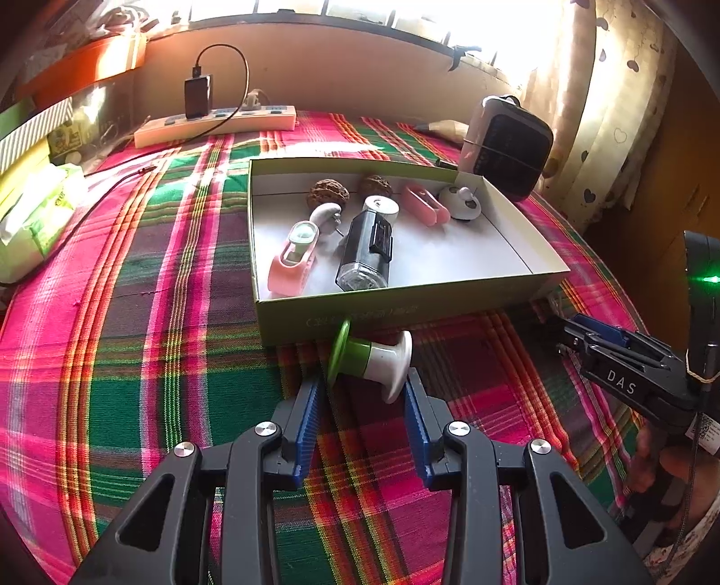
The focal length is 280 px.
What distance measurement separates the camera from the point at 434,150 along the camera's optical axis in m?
0.402

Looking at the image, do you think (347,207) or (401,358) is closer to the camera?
(401,358)

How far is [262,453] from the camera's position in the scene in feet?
0.225

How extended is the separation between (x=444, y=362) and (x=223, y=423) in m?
0.119

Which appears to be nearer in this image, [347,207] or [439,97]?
[347,207]

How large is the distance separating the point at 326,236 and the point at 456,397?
13.5 centimetres

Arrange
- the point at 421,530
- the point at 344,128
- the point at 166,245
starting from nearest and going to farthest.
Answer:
the point at 421,530 < the point at 166,245 < the point at 344,128

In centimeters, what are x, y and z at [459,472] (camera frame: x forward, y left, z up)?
(6.4, -2.8, -4.7)

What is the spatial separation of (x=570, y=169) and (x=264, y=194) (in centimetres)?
91.7

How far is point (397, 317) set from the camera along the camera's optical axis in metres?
0.145

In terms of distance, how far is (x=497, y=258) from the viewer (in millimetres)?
226

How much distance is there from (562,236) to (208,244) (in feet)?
1.437

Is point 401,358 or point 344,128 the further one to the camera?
point 344,128

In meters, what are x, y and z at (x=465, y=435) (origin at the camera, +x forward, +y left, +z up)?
(0.074, -0.032, -0.040)

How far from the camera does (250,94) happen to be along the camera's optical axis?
1.008ft

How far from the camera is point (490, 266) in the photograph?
0.215 m

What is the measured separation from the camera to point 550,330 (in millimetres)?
172

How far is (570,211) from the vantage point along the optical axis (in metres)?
0.717

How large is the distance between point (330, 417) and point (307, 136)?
0.355m

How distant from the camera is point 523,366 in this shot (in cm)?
15.9

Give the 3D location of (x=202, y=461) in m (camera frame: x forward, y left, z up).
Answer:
(0.064, 0.048, -0.047)

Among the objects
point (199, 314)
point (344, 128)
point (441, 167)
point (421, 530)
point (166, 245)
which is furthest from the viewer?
point (344, 128)

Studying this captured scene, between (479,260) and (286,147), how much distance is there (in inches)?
9.75
